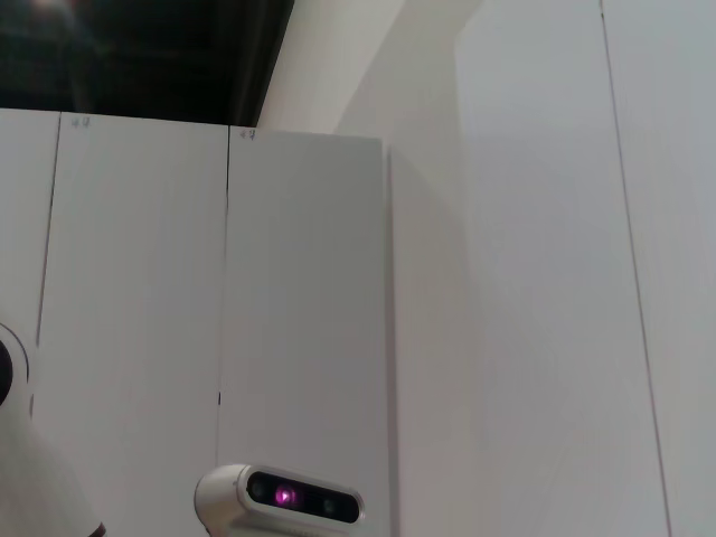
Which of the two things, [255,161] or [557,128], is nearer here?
[557,128]

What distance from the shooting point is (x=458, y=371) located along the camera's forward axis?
1.143 meters

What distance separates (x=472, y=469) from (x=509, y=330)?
0.251 metres

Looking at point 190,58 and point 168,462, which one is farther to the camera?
point 190,58

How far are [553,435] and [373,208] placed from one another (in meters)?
0.823

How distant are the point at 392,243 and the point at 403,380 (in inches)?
12.53

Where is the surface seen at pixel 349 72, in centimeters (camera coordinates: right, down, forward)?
(-4.5, -55.9, 190.9)

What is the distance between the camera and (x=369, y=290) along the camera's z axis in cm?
151.7

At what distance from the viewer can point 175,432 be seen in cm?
137.3

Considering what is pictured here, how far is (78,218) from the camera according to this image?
1454 mm

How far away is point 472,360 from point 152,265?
74.2 centimetres

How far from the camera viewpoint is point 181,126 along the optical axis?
154.7 centimetres

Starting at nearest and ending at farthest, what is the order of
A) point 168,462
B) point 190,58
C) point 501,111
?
point 501,111
point 168,462
point 190,58

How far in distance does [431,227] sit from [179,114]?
3432 millimetres

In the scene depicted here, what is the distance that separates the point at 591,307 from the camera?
0.797 metres

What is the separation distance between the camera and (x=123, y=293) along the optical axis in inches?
56.23

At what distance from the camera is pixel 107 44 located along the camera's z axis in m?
3.934

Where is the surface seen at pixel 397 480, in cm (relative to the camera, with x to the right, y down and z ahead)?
(6.7, 43.5, 141.2)

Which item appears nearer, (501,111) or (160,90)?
(501,111)

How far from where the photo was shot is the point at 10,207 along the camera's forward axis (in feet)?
4.702

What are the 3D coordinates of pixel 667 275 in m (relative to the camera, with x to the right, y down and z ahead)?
(0.303, 0.005, 0.686)

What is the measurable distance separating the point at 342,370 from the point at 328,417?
0.103 metres

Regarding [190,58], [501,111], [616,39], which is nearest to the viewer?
[616,39]
